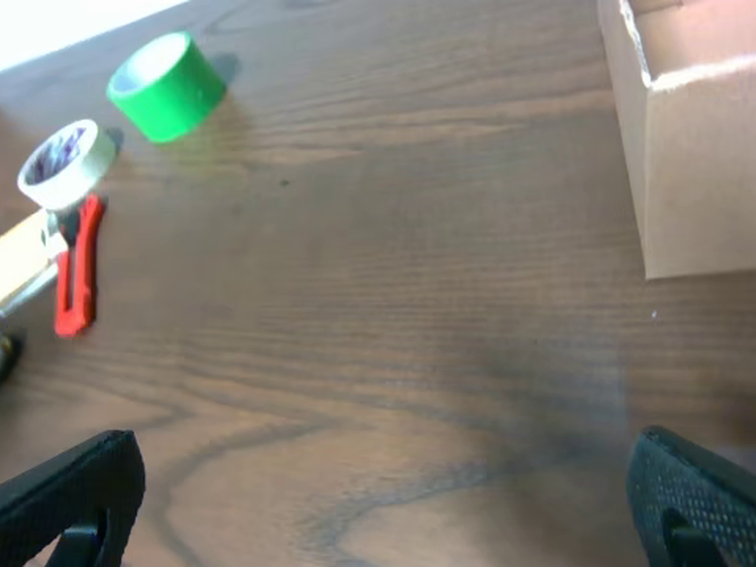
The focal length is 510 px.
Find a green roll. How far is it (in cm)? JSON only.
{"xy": [167, 87], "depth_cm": 41.4}
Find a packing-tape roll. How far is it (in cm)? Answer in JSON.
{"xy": [65, 167], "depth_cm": 46.2}
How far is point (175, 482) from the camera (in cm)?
24.8
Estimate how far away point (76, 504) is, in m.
0.076
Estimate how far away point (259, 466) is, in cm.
23.4
